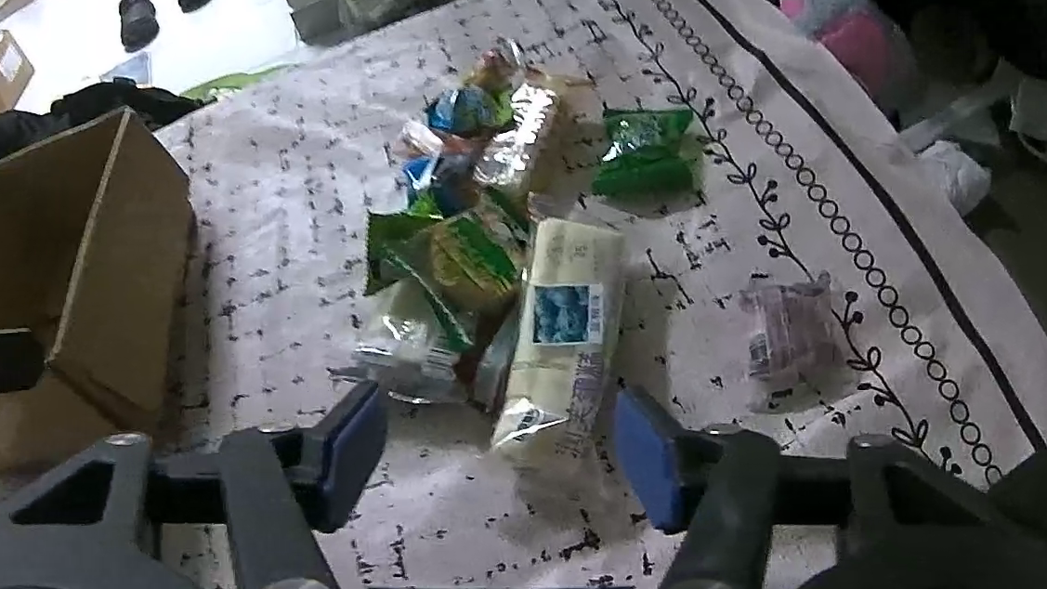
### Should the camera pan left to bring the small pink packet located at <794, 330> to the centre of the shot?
no

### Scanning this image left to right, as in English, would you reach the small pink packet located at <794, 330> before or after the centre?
after

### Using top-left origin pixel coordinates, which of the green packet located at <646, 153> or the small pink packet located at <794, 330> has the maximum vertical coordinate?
the small pink packet

